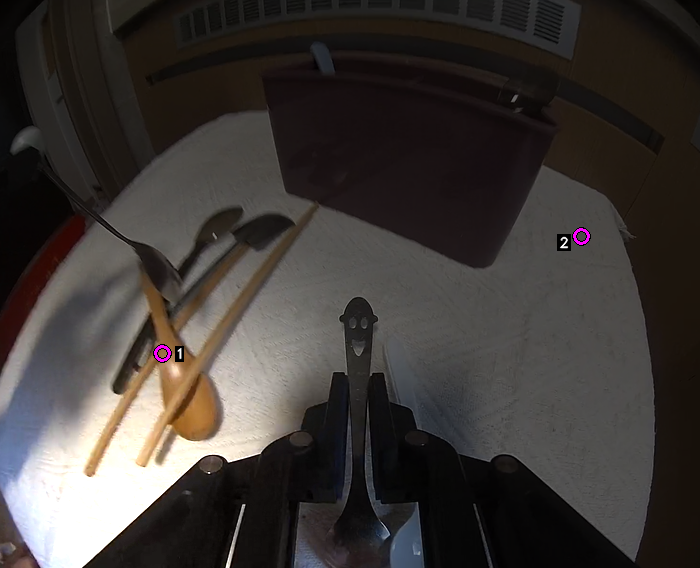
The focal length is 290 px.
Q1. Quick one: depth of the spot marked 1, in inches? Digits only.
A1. 5.2

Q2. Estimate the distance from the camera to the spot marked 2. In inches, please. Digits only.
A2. 8.0

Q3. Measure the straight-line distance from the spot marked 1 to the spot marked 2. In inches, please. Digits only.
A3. 12.9

